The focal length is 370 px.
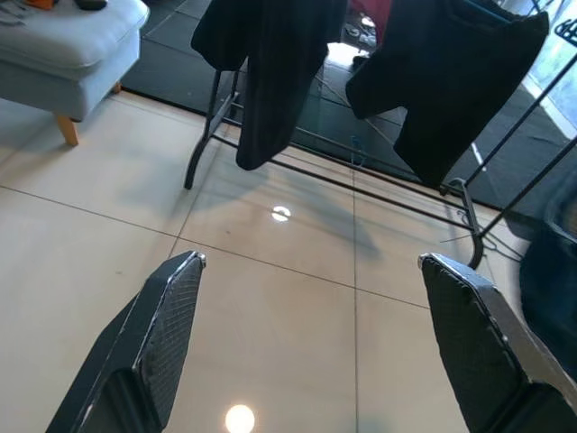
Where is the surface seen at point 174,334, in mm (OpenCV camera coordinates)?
(-27, 27, 84)

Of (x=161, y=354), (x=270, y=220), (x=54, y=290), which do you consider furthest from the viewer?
(x=270, y=220)

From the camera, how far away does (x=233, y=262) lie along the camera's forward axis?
1.03m

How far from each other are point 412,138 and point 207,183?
2.106ft

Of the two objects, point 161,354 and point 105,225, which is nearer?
point 161,354

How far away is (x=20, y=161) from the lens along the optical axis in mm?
1023

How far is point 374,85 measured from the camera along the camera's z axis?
0.98 m

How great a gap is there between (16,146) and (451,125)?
3.954 ft

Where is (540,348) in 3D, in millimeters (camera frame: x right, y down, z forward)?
(49, 26, 71)

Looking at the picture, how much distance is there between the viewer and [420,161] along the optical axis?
3.337 ft

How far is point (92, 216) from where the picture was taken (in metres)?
0.98

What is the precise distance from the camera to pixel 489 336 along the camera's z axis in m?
0.07

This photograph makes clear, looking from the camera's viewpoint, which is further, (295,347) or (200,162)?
(200,162)

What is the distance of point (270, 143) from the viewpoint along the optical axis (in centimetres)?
101.4

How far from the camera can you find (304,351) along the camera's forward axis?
0.93m

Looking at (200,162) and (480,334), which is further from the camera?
(200,162)

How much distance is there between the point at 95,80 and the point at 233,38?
0.46 meters

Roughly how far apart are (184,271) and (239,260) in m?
0.96

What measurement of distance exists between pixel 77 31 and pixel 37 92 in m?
0.19

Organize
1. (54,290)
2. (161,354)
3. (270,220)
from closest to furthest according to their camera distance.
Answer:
(161,354)
(54,290)
(270,220)

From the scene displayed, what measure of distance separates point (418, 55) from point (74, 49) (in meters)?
0.84

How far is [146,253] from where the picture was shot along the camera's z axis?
0.96 m

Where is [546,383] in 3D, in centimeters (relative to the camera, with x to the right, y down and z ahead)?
(4.5, 2.9, 6.3)
